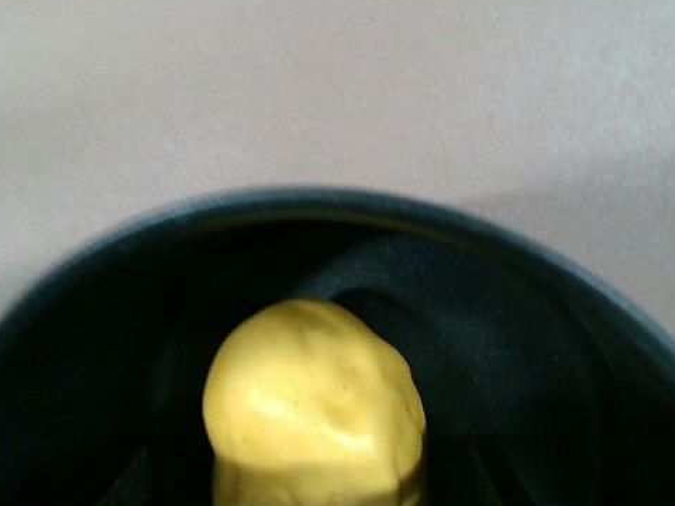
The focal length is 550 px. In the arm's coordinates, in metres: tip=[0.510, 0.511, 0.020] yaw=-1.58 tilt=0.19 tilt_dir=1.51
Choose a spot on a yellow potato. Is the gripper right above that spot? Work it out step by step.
Yellow potato: at (313, 439)
Spot straight below the gripper: (311, 454)
Error right in the picture ~ 0.009 m
Error up in the picture ~ 0.019 m
Picture right, in the arm's axes = (cos(yaw), sin(yaw)) = (cos(-1.58), sin(-1.58)) = (-0.009, -1.000)
Picture up, in the arm's axes = (-sin(yaw), cos(yaw)) = (1.000, -0.009)
Move = error right * picture right + error up * picture up = 0.009 * (-0.009, -1.000) + 0.019 * (1.000, -0.009) = (0.019, -0.009) m
Target = tip + move = (0.510, 0.511) + (0.019, -0.009) = (0.529, 0.502) m
Distance to move = sqrt(0.019**2 + (-0.009)**2) = 0.021 m
Lined up (within 0.02 m)? 0.021 >= 0.02, so no
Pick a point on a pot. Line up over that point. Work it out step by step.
Pot: at (316, 203)
Spot straight below the gripper: (311, 454)
Error right in the picture ~ 0.019 m
Error up in the picture ~ 0.075 m
Picture right, in the arm's axes = (cos(yaw), sin(yaw)) = (cos(-1.58), sin(-1.58)) = (-0.009, -1.000)
Picture up, in the arm's axes = (-sin(yaw), cos(yaw)) = (1.000, -0.009)
Move = error right * picture right + error up * picture up = 0.019 * (-0.009, -1.000) + 0.075 * (1.000, -0.009) = (0.075, -0.020) m
Target = tip + move = (0.510, 0.511) + (0.075, -0.020) = (0.585, 0.491) m
Distance to move = sqrt(0.075**2 + (-0.020)**2) = 0.078 m
Lined up already (within 0.02 m)? 0.078 >= 0.02, so no
